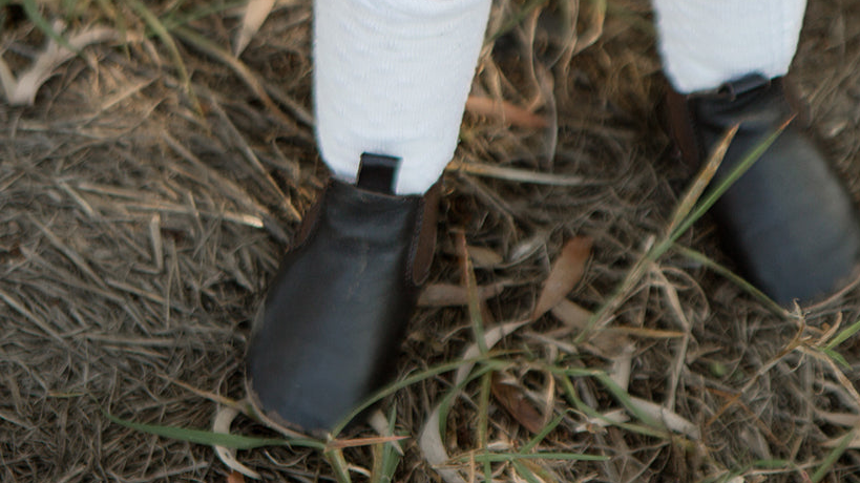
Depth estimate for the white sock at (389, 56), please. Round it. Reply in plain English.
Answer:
Roughly 25 in.
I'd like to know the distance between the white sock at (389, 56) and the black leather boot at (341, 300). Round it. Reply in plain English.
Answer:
Straight line: 4 in.
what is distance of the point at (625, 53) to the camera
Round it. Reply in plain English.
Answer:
Close to 31 in.
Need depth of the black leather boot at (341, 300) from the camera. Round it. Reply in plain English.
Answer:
I'd say 27 in.
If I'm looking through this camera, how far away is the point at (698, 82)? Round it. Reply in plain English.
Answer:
That's 29 in.
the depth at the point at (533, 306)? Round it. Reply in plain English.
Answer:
Around 28 in.
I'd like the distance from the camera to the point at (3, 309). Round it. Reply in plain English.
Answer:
Depth: 28 in.
